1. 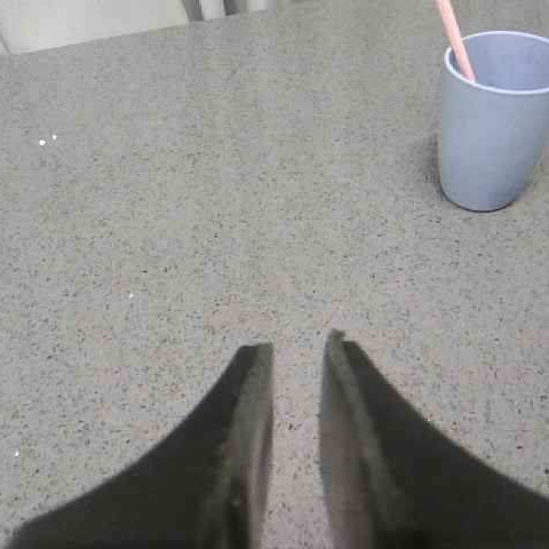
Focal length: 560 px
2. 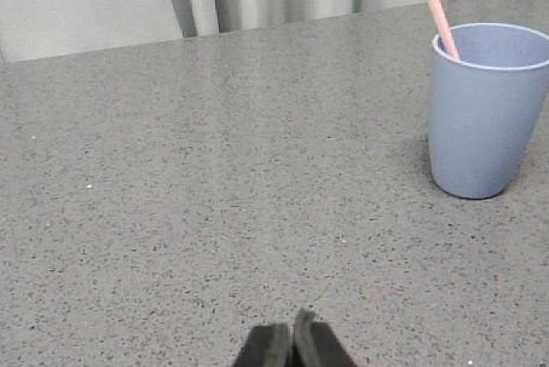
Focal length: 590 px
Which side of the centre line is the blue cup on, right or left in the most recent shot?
Right
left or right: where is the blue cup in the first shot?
Right
